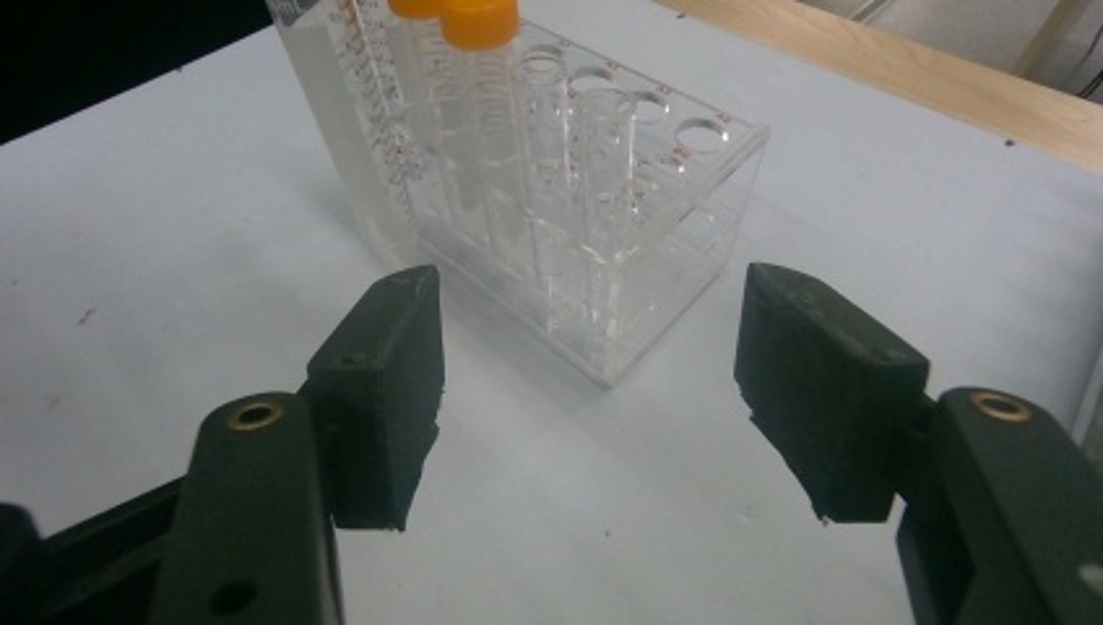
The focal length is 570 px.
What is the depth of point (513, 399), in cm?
21.2
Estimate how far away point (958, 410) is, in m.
0.068
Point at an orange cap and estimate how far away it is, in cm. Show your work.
Position in the image: (479, 29)
Opposite edges: (443, 26), (518, 26)
Size in pixels = 518 - 443 = 75 px
Actual size ≈ 1.9 cm
Distance = focal length * actual size / size in pixels = 570 * 1.9 / 75 = 14.4 cm
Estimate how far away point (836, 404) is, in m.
0.077
